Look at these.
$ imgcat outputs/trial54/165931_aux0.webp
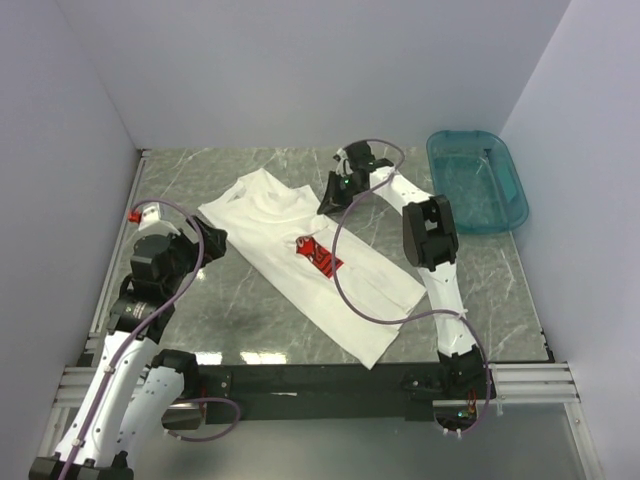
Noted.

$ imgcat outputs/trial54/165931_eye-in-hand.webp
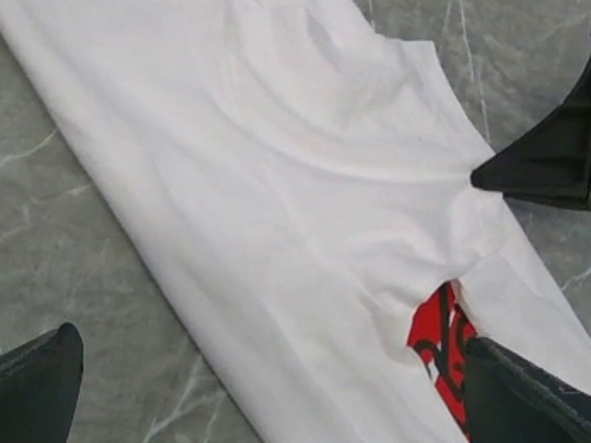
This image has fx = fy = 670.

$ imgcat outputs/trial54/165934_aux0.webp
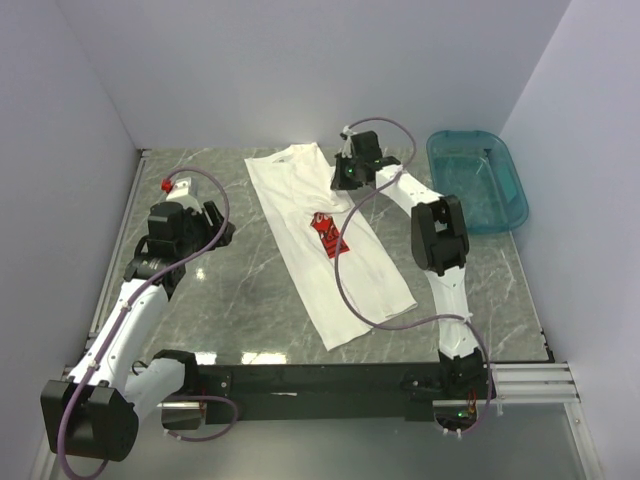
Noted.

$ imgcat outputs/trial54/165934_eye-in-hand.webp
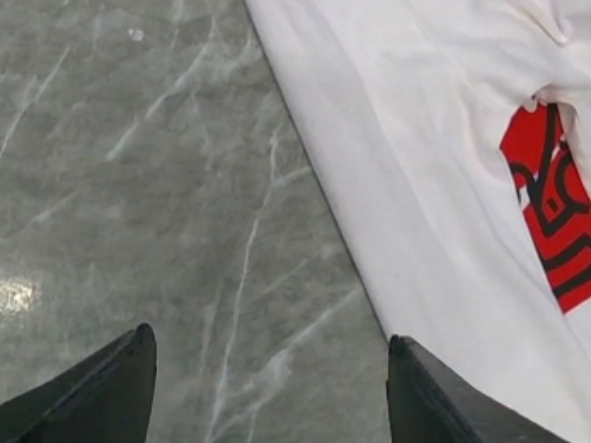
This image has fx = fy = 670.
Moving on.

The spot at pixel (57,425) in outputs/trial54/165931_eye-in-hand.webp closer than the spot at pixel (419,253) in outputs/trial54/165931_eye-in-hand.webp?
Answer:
yes
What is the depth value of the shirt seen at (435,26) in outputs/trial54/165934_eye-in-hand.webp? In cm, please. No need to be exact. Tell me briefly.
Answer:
40 cm from the camera.
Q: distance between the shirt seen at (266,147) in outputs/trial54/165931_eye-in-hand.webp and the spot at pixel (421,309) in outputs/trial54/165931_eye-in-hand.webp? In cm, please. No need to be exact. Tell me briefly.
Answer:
About 14 cm apart.
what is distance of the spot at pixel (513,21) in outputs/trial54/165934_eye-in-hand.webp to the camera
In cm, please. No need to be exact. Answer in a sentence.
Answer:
It's roughly 42 cm from the lens.
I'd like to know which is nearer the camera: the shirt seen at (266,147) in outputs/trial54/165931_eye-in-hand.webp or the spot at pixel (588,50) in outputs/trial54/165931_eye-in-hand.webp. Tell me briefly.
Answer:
The shirt seen at (266,147) in outputs/trial54/165931_eye-in-hand.webp, I think.
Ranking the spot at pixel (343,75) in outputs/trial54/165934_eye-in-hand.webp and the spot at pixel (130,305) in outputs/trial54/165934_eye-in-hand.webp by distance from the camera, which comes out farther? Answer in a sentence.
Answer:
The spot at pixel (343,75) in outputs/trial54/165934_eye-in-hand.webp is further.
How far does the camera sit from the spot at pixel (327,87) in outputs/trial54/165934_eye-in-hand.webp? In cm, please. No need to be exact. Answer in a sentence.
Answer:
I'd estimate 37 cm.
